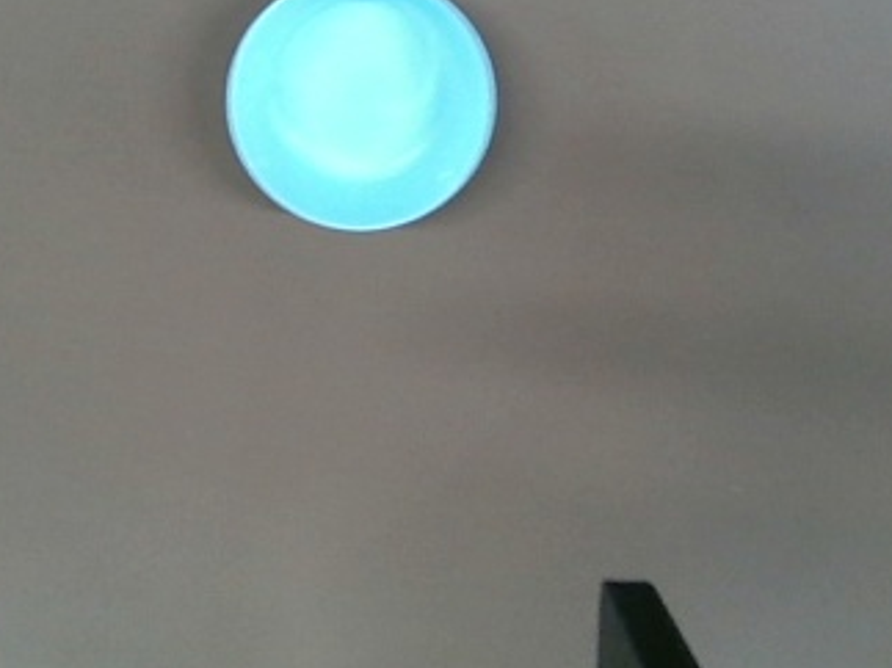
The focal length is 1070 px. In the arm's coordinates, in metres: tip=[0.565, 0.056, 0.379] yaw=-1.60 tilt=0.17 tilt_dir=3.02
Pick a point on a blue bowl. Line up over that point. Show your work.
Blue bowl: at (363, 73)
Where the gripper would land: (347, 118)
Offset right in the image ~ 0.007 m
Offset up in the image ~ 0.023 m
Image right, in the arm's axes = (cos(yaw), sin(yaw)) = (cos(-1.60), sin(-1.60)) = (-0.029, -1.000)
Image up, in the arm's axes = (-sin(yaw), cos(yaw)) = (1.000, -0.029)
Move = offset right * image right + offset up * image up = 0.007 * (-0.029, -1.000) + 0.023 * (1.000, -0.029) = (0.023, -0.008) m
New position = tip + move = (0.565, 0.056) + (0.023, -0.008) = (0.588, 0.048) m
Length of the move = sqrt(0.023**2 + (-0.008)**2) = 0.024 m
Already lined up (within 0.02 m)? 0.024 >= 0.02, so no
